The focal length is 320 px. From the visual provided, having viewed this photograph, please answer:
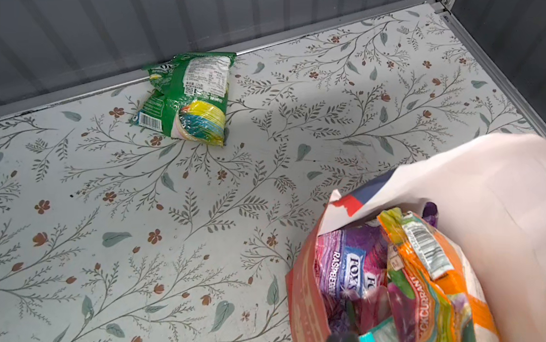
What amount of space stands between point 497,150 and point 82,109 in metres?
0.54

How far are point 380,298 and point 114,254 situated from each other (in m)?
0.35

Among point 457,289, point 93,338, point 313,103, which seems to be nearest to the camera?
point 457,289

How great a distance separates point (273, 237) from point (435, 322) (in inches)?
11.30

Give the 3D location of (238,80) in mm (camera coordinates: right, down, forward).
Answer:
(-49, -136, 545)

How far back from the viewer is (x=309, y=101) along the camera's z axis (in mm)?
521

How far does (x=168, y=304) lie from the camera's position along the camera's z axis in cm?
40.5

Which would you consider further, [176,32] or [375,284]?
[176,32]

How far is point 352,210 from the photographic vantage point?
0.580 feet

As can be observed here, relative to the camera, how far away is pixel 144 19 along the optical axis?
522mm

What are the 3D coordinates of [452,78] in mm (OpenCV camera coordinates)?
(323, -155, 528)

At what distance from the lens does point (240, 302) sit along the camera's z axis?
398 millimetres

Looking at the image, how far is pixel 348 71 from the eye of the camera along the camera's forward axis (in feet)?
1.79

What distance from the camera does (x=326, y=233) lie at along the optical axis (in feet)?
0.64

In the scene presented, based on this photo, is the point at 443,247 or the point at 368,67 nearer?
the point at 443,247

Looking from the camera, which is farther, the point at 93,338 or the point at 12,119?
the point at 12,119

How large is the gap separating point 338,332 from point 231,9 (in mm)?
501

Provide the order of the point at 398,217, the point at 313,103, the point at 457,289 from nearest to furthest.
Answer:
the point at 457,289 → the point at 398,217 → the point at 313,103

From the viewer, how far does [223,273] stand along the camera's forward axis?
41.4cm

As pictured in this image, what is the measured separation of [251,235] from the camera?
0.43 m

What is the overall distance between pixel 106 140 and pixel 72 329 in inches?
8.84

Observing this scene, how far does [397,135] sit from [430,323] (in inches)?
14.61

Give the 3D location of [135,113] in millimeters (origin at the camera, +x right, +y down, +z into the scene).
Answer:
(-192, -79, 525)
